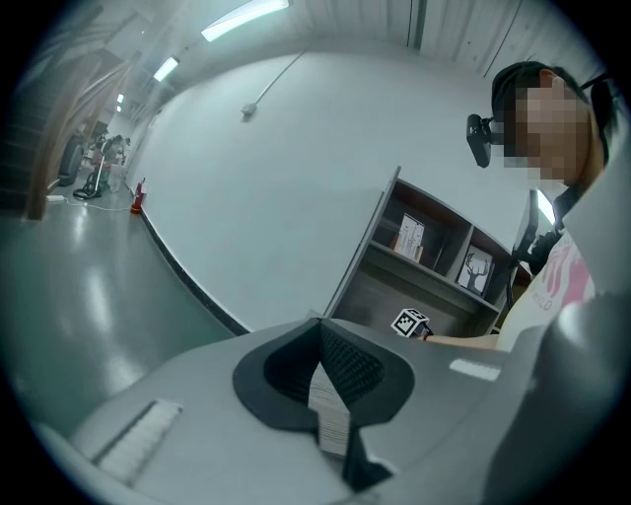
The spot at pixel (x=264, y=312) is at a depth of 69.0 cm.
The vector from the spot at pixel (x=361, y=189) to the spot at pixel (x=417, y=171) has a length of 27.6 cm.
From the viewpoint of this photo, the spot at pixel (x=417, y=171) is 54.3 cm away.
